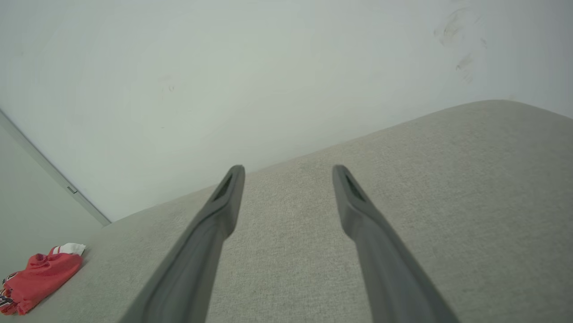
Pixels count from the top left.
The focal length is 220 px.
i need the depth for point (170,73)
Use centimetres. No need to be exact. Approximately 61 centimetres.
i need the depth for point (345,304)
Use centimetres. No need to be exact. Approximately 20 centimetres.
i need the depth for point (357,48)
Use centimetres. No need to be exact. Approximately 54 centimetres.
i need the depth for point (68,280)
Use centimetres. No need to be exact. Approximately 42 centimetres.
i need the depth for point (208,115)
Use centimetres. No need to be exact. Approximately 66 centimetres.
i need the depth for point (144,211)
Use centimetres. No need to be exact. Approximately 59 centimetres.
